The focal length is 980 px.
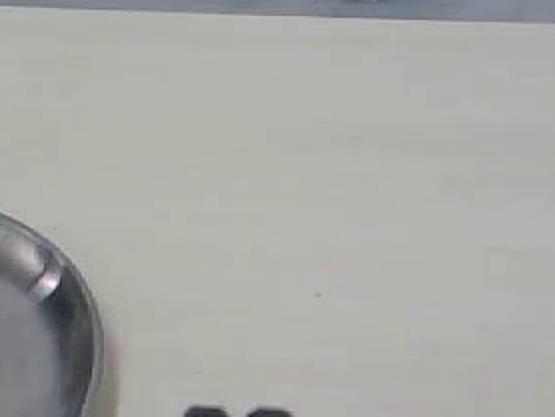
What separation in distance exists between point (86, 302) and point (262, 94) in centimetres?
23.4

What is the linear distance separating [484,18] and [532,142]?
0.57m

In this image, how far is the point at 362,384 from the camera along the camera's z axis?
382 millimetres

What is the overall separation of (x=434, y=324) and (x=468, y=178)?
0.12m

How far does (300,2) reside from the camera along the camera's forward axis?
1.09 meters

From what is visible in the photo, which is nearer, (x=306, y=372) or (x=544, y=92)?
(x=306, y=372)

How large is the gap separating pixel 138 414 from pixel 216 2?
79.8 cm

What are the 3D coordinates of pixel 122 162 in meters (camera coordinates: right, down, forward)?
(-0.083, -0.025, 0.521)

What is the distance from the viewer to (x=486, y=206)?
48.9cm

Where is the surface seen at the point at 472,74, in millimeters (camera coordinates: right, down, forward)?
(118, -81, 613)

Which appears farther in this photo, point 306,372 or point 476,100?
point 476,100

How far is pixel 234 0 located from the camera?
1.10 metres

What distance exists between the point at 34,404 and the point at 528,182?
0.27 meters

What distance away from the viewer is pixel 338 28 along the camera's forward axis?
26.46 inches

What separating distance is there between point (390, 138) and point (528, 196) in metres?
0.09

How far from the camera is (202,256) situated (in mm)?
452

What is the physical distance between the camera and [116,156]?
1.731 feet

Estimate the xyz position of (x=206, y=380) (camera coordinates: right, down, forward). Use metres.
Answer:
(-0.028, 0.067, 0.383)

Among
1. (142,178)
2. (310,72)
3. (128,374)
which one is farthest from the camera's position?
(310,72)

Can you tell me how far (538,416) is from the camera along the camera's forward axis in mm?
371

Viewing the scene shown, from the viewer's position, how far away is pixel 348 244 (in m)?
0.46

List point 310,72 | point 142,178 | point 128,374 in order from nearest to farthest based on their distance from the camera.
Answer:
point 128,374
point 142,178
point 310,72

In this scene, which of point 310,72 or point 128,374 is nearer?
point 128,374
